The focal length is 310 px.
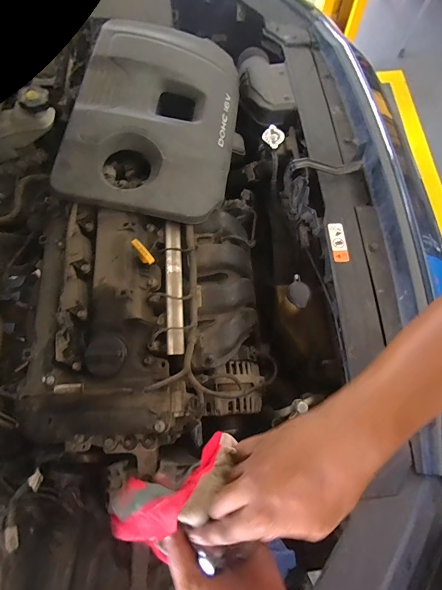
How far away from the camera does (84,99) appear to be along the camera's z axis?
61.8 centimetres

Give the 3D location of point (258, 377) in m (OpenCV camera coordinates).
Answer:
(0.073, 0.162, 0.615)

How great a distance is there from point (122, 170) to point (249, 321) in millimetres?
398

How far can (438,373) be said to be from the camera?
24.8 cm

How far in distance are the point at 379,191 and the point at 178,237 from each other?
382mm

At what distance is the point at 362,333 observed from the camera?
19.92 inches

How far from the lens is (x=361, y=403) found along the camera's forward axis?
0.250 metres

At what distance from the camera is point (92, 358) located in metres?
0.481

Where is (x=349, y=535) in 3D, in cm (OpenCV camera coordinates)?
(16.9, 31.7, 41.6)

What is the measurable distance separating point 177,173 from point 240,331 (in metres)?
0.319

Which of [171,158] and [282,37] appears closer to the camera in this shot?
[171,158]

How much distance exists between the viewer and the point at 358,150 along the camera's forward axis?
23.38 inches

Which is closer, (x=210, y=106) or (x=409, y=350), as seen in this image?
(x=409, y=350)

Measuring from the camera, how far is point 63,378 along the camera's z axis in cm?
49.8

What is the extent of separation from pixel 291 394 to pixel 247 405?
0.180 metres

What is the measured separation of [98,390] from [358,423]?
373mm

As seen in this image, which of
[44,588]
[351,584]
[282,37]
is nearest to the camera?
[351,584]

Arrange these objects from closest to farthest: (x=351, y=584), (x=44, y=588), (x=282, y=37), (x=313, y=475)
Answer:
(x=313, y=475), (x=351, y=584), (x=44, y=588), (x=282, y=37)

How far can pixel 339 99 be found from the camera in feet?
2.233

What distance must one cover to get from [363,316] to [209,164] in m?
0.403

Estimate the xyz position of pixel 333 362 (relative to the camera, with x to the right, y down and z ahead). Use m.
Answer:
(0.213, 0.128, 0.597)

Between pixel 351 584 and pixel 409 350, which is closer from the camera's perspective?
pixel 409 350

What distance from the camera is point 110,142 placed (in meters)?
0.572
